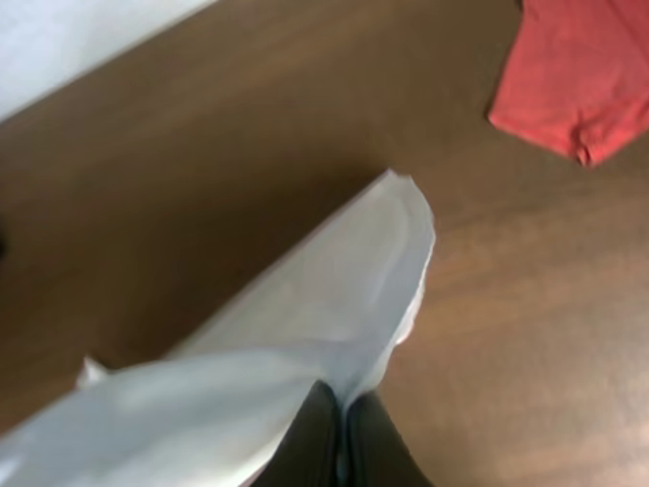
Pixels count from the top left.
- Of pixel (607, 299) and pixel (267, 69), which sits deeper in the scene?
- pixel (267, 69)
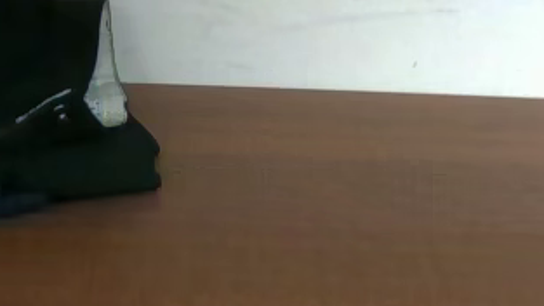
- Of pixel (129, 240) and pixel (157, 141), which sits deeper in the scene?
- pixel (157, 141)
